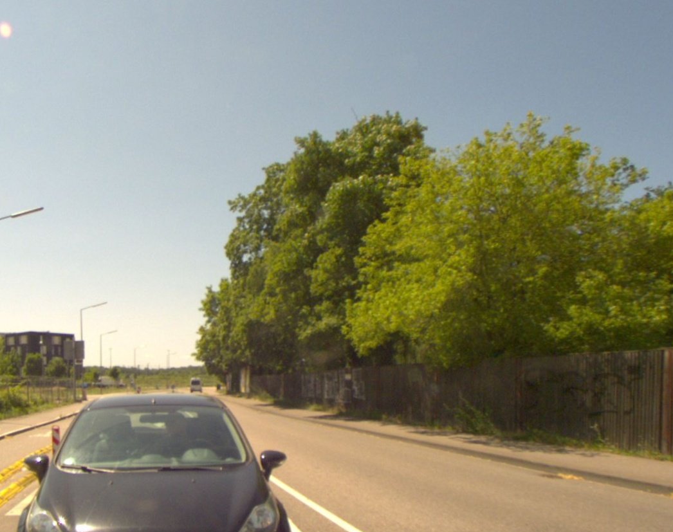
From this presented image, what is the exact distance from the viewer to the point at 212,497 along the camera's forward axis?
3.42m

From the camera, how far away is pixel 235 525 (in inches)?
123

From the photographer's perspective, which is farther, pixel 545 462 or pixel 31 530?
pixel 545 462

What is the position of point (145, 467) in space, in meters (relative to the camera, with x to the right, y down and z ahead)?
(-1.84, 1.93, 5.31)

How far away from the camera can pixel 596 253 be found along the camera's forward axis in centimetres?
1747

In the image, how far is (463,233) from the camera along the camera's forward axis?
54.9ft

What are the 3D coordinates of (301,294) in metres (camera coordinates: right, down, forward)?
(-1.82, 1.29, 28.22)

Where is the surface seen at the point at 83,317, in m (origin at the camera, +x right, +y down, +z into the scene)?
(-22.42, 4.02, 49.06)

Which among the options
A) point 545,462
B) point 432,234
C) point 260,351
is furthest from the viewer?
point 260,351

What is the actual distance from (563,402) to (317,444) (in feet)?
18.7

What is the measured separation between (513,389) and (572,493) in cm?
663

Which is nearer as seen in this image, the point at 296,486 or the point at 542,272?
the point at 296,486

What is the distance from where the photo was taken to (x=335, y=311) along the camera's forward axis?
23.7 m

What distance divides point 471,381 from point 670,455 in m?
6.22

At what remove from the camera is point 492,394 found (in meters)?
17.5

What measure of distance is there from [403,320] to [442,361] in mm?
3539

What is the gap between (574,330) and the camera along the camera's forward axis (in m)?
14.7

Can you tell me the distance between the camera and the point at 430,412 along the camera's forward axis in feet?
66.7

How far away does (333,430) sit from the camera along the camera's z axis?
20.5 metres

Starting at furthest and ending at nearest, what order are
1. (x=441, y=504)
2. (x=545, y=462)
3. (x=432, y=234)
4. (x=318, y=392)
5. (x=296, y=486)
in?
(x=318, y=392) → (x=432, y=234) → (x=545, y=462) → (x=296, y=486) → (x=441, y=504)

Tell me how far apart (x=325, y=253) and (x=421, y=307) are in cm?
1038

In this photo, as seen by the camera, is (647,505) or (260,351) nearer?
(647,505)

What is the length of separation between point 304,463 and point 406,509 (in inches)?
179
